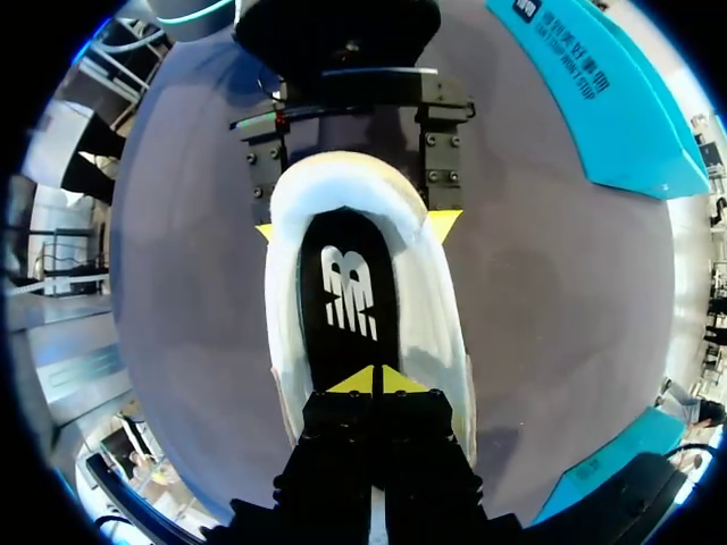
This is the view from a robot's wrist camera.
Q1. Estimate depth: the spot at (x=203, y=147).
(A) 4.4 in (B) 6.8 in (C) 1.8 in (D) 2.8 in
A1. (B)

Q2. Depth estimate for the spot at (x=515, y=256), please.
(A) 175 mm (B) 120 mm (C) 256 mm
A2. (A)

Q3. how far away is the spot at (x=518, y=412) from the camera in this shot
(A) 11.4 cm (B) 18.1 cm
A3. (B)

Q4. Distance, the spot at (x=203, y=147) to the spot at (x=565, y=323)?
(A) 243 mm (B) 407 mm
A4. (B)

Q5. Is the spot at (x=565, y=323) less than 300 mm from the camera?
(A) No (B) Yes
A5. (B)

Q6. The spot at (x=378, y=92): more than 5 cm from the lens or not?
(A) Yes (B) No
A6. (A)

